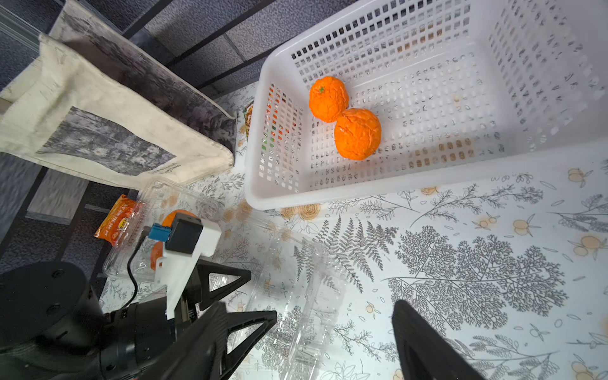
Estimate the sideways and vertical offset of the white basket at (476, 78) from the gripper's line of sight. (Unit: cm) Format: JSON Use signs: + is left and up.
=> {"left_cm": -22.8, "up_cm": 8.7}
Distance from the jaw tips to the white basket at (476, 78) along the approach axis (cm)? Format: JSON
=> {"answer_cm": 26.2}
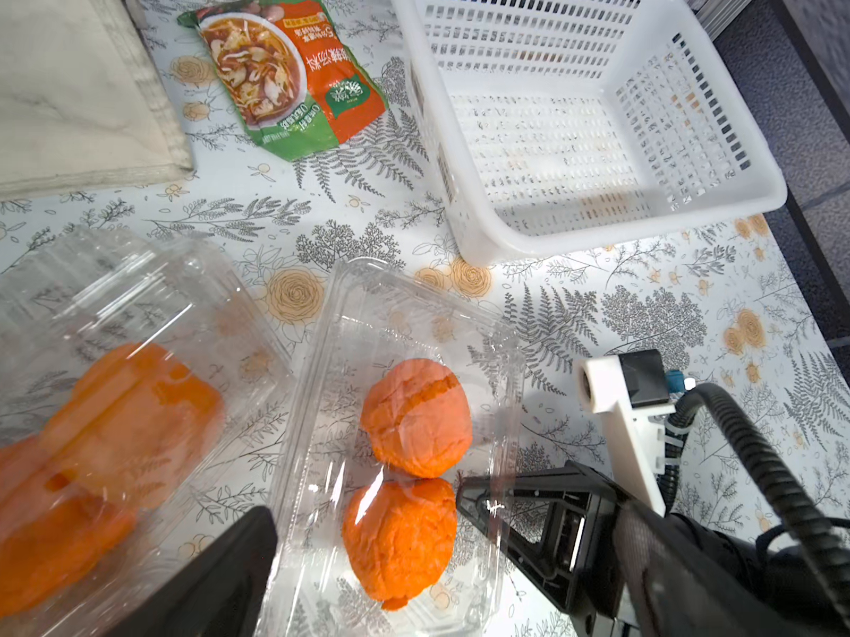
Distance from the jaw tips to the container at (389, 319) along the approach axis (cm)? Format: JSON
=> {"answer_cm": 18.9}
